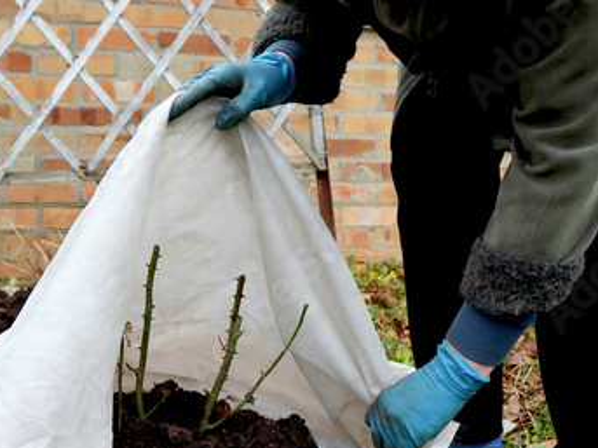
Input: Judging by the image, how wide do you think the blue rubber glove at x=239, y=88 is, in centimetres? Roughly is fine. Don't use digits.
Output: Nine centimetres
Input: The fleece-lined cuff at x=515, y=283 — real length, in centimetres? Roughly is fine. Don't use digits.
Output: Seventeen centimetres
Input: How far is the dark trousers at x=564, y=335 from me, looking through this camera, in centimetres? Roughly is fine. Don't use digits.
Output: Two hundred seven centimetres
Input: How far is the blue rubber glove at x=239, y=88 from the dark trousers at x=564, y=335, in centimetres? Roughly is fine. Don't use digits.
Output: Seventy centimetres
